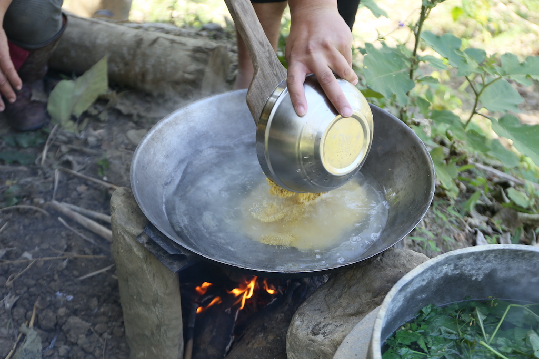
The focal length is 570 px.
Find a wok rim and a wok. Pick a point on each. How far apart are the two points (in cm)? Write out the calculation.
Wok rim: pixel (265, 270), depth ≈ 77.4 cm
Wok: pixel (229, 170), depth ≈ 102.9 cm
Difference across the image ≈ 15.5 cm
Depth difference = 102.9 - 77.4 = 25.5 cm
Total distance = √(difference across the image² + depth difference²) = √(15.5² + 25.5²) = 29.8 cm
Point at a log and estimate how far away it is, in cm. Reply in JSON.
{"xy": [142, 58], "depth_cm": 127.7}
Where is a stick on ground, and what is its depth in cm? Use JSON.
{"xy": [83, 221], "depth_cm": 103.4}
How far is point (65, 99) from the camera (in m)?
1.20
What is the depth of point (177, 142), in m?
1.02
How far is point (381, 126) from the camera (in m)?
1.00
